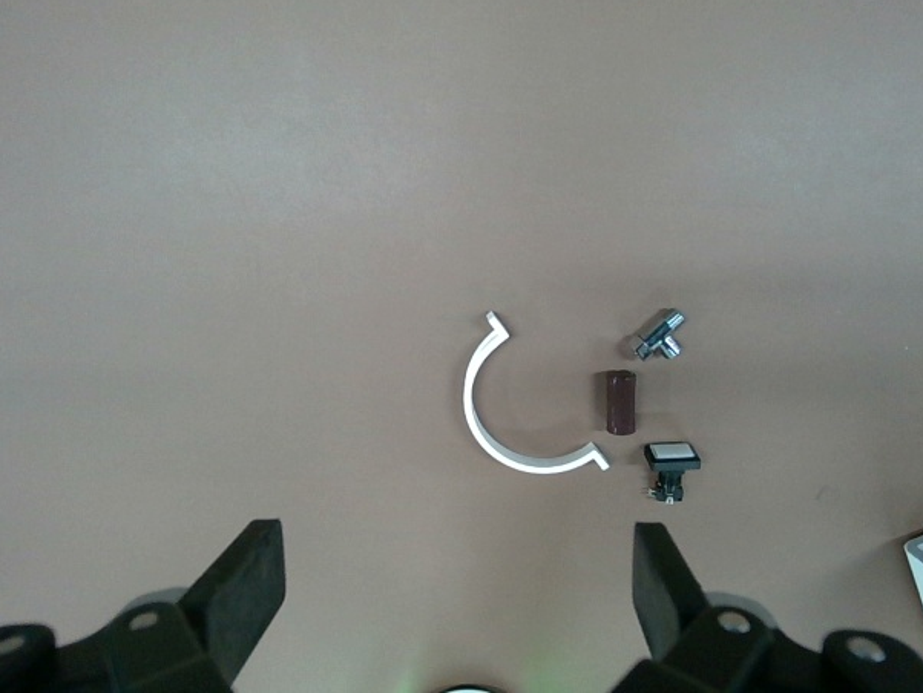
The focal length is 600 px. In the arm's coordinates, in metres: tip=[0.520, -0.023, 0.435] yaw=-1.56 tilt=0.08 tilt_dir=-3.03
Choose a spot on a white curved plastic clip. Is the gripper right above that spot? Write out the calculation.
White curved plastic clip: at (499, 333)
Where the gripper would land: (481, 320)
Offset right in the image ≈ 0.018 m
Offset up in the image ≈ -0.011 m
Image right, in the arm's axes = (cos(yaw), sin(yaw)) = (cos(-1.56), sin(-1.56)) = (0.011, -1.000)
Image up, in the arm's axes = (-sin(yaw), cos(yaw)) = (1.000, 0.011)
Move = offset right · image right + offset up · image up = 0.018 · (0.011, -1.000) + (-0.011) · (1.000, 0.011) = (-0.011, -0.018) m
Target = tip + move = (0.520, -0.023) + (-0.011, -0.018) = (0.509, -0.041) m
Distance to move = √((-0.011)² + (-0.018)²) = 0.021 m
Lined up (within 0.02 m)? 0.021 ≥ 0.02, so no
